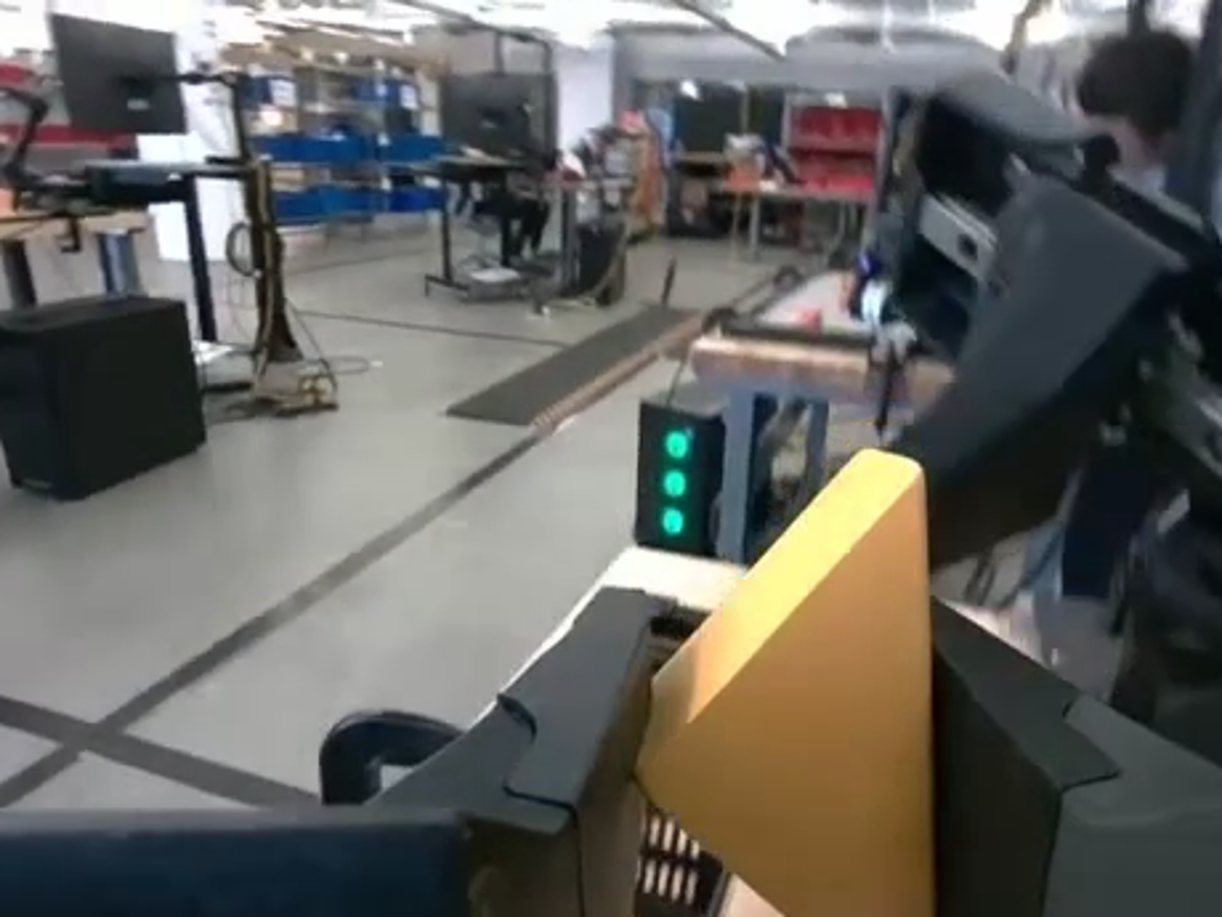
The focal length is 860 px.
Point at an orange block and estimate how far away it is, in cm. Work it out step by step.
Pixel: (782, 758)
Edge pixels: (654, 706), (927, 704)
Span in pixels = √((927 - 654)² + (706 - 704)²) = 273 px
Real span ≈ 2.7 cm
Depth = focal length × real span / span in pixels = 860 × 2.7 / 273 = 8.5 cm
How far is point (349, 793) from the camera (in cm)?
46.5
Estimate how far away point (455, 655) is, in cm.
205.6
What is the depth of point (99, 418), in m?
2.80
